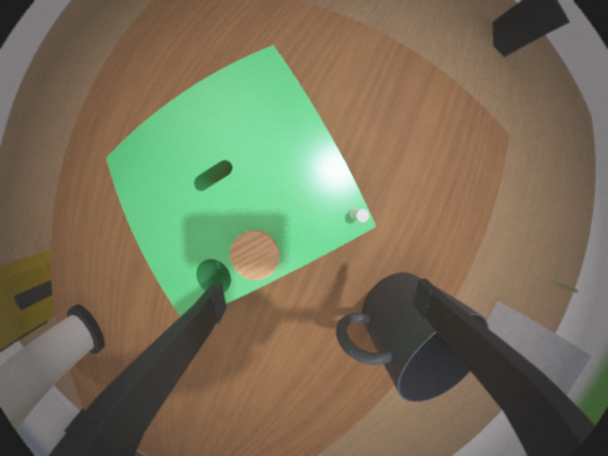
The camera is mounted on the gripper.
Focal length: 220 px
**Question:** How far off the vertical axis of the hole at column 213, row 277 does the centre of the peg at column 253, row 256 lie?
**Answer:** 4.1 cm.

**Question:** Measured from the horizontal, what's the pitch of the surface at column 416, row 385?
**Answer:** 90 deg.

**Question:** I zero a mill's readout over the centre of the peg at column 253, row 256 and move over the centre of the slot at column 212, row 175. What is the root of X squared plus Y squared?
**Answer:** 6.8 cm.

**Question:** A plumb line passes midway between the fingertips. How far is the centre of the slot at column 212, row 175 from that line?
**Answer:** 10.5 cm.

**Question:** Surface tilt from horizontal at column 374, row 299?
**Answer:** 87 deg.

